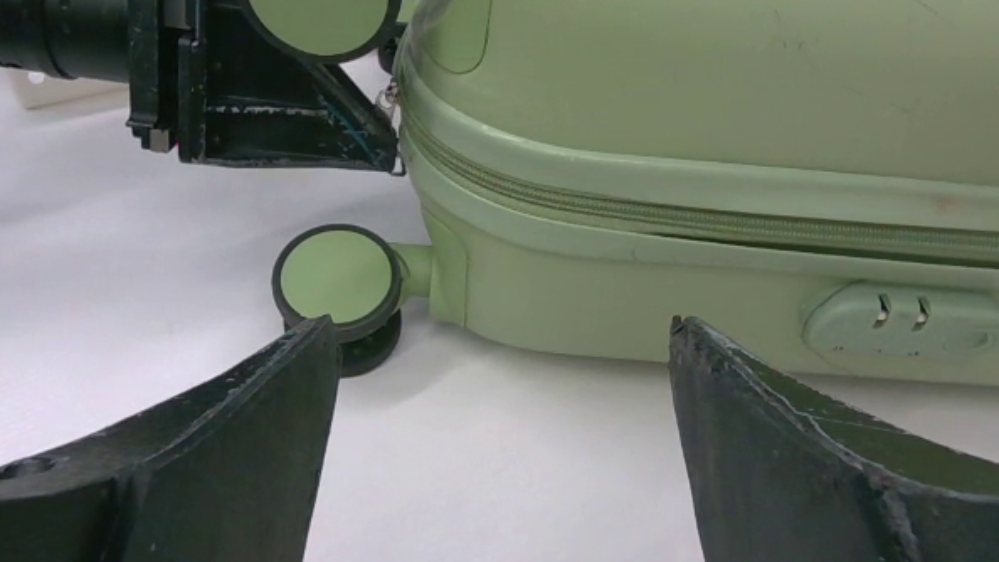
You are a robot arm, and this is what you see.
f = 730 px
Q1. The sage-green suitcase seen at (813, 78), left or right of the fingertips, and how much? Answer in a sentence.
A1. The left-right offset of the sage-green suitcase with respect to the end effector is 9.8 centimetres right.

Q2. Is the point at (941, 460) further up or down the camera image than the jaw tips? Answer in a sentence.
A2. In the camera image, the point at (941, 460) appears further down.

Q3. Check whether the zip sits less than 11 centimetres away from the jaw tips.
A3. nope

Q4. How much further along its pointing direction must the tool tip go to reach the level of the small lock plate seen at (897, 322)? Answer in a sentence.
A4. The forward offset of the small lock plate from the gripper's fingertips along the gripper's axis is 7.6 centimetres.

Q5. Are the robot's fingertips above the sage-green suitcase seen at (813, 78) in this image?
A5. Nope.

